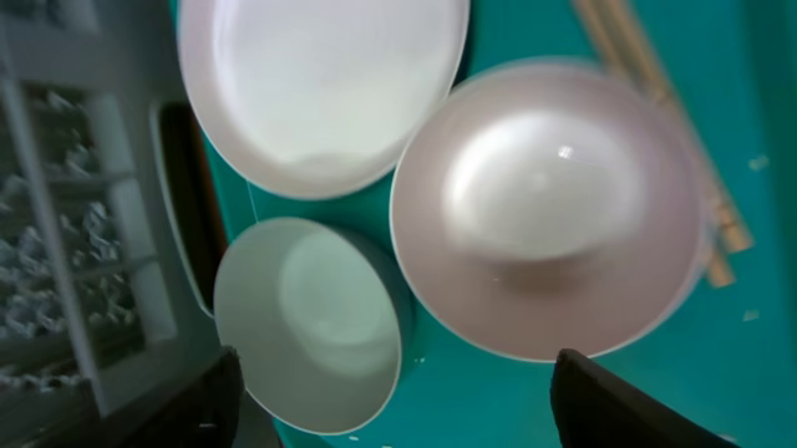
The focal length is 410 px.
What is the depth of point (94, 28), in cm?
23.6
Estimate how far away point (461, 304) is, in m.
0.19
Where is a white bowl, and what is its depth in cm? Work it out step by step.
Position in the image: (311, 298)
Edges: (214, 302), (401, 349)
Apparent size = sqrt((401 - 214)^2 + (349 - 302)^2) = 193 px
Actual size: about 11.3 cm
Distance from the camera = focal length * actual size / apparent size = 410 * 11.3 / 193 = 24.0 cm
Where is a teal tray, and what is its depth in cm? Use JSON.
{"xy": [712, 365], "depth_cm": 18.4}
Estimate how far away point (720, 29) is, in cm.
16.6
